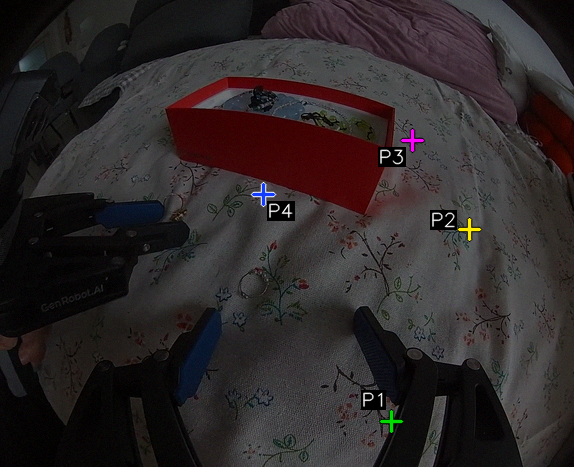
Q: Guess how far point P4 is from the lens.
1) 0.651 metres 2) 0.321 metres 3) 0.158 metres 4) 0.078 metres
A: 3
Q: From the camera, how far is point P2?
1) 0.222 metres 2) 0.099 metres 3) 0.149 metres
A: 3
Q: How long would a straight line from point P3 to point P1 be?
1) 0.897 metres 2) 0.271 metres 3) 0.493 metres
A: 2
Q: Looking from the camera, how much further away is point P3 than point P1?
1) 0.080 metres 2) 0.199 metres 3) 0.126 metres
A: 3
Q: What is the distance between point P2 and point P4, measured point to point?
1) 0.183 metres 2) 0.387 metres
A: 1
